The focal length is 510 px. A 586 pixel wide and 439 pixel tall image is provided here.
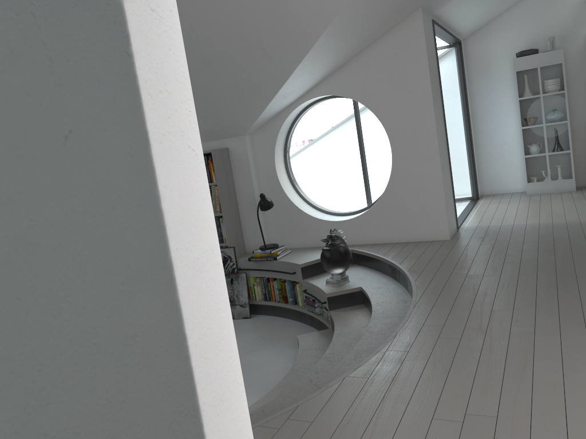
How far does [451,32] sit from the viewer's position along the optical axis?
22.6 feet

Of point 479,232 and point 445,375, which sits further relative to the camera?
point 479,232

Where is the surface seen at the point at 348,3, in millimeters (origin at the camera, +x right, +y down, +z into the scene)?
(444, -1620, 4082)

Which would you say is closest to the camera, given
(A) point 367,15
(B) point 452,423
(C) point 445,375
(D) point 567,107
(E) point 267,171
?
(B) point 452,423

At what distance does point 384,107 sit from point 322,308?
2.26m

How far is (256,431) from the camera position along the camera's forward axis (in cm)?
234

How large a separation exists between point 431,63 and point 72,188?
5.16 metres

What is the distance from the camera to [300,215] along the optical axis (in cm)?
621

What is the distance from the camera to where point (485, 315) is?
3267 millimetres

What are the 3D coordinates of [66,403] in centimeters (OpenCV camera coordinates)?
(-34, 29, 75)

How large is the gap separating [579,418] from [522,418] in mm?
218

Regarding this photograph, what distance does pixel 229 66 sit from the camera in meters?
4.98

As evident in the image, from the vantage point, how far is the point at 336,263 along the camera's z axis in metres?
4.94

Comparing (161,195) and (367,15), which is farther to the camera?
(367,15)

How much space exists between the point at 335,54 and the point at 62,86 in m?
4.61

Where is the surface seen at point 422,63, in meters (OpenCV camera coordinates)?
(1.34, -1.47, 5.28)

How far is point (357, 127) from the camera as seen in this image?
922 inches

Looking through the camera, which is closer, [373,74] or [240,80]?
[240,80]

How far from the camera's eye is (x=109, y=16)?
2.92 feet

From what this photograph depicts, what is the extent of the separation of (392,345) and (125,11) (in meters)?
2.60

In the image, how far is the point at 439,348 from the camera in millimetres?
2906

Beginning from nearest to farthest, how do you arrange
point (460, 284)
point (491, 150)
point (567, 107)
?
point (460, 284), point (567, 107), point (491, 150)

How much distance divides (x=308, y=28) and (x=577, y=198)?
4.48m
